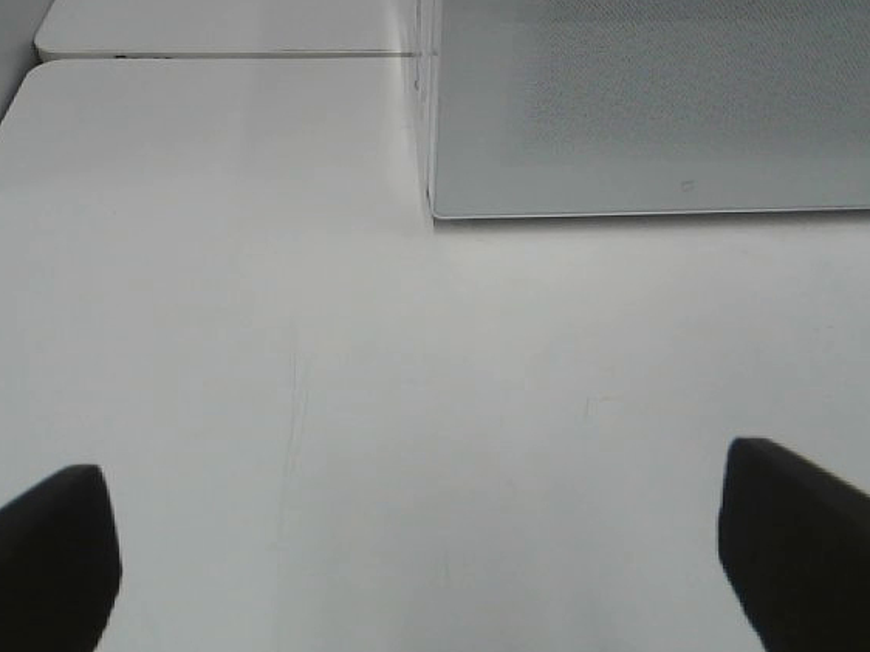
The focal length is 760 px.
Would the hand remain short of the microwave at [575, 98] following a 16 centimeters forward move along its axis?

yes

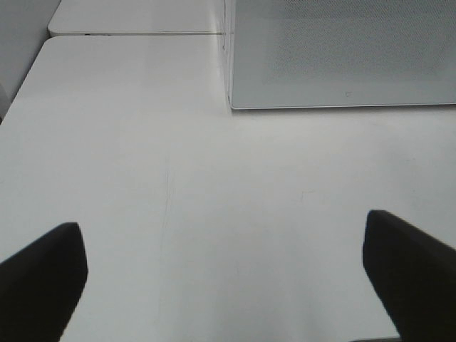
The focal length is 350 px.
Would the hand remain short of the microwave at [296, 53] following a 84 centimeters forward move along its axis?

no

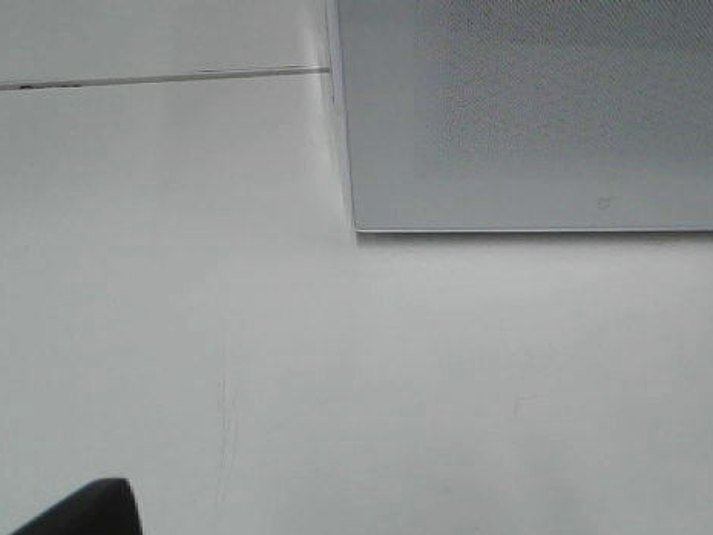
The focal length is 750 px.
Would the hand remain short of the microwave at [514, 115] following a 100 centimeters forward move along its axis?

no

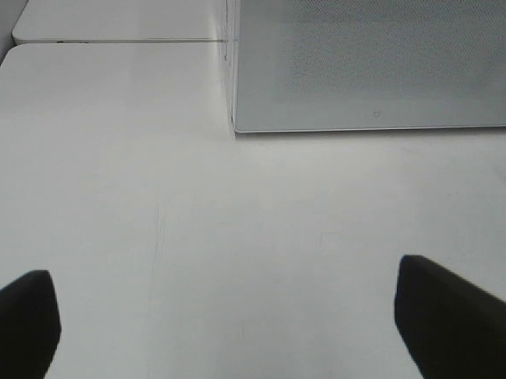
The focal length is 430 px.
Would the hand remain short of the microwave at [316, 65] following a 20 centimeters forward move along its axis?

yes

